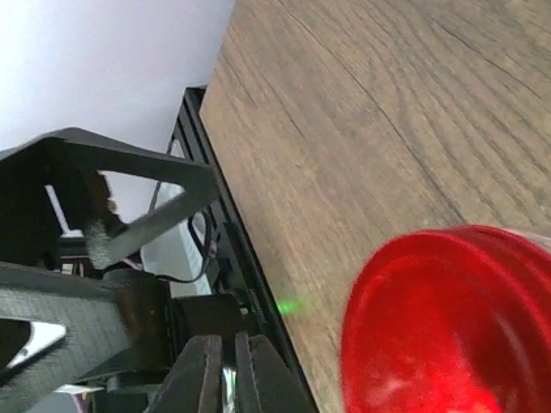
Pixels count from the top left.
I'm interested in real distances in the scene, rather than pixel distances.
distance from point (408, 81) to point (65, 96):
42.7 centimeters
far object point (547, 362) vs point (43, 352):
point (43, 352)
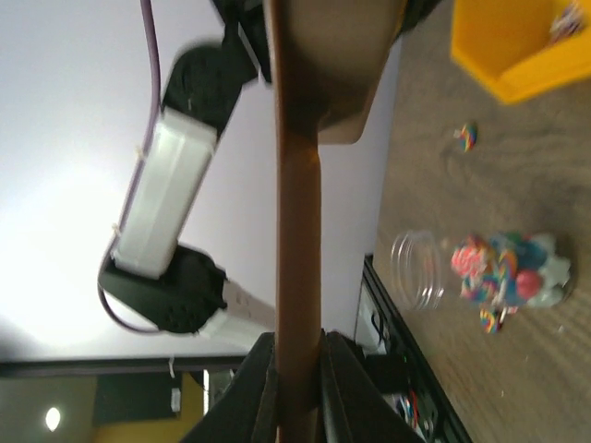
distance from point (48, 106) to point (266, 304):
53.9 centimeters
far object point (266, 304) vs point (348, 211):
point (348, 211)
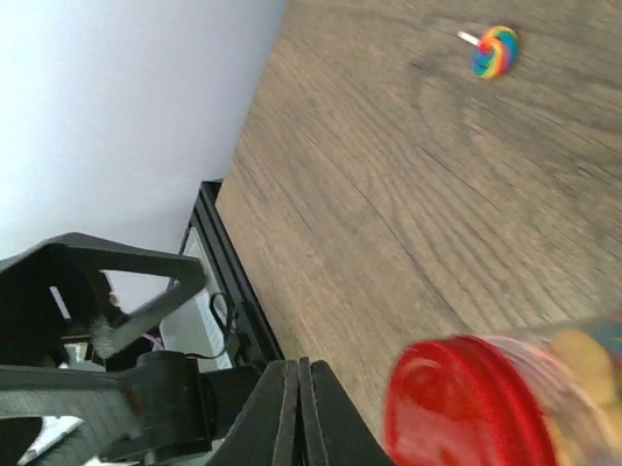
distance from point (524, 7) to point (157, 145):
44.9 centimeters
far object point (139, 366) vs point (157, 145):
point (157, 145)
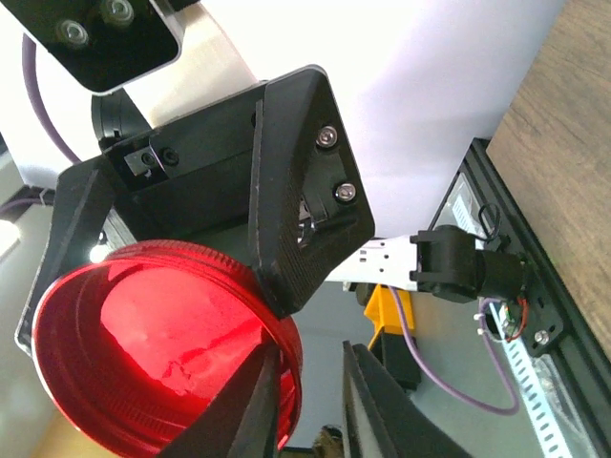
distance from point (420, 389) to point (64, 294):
79.1 centimeters
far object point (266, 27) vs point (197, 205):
point (266, 27)
